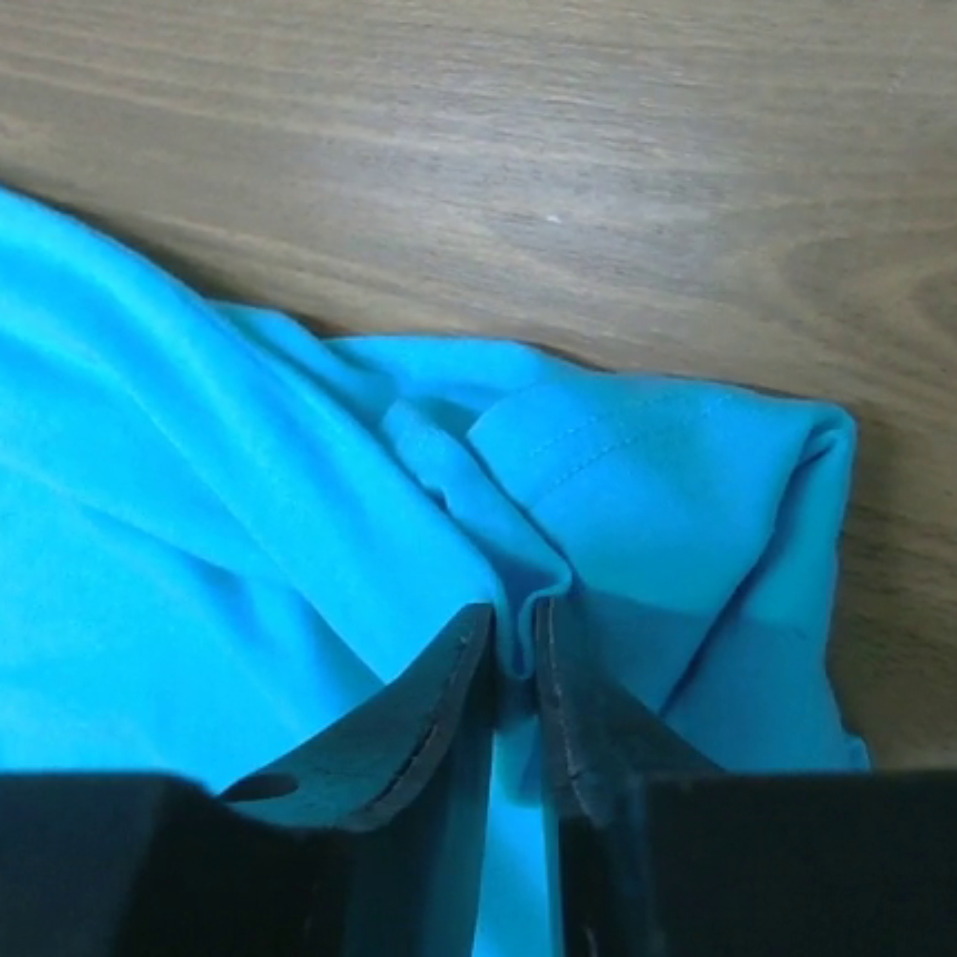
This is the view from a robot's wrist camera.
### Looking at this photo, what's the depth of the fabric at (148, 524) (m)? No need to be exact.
It's about 0.20 m away.

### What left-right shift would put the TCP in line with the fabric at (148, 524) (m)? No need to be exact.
0.09 m left or so.

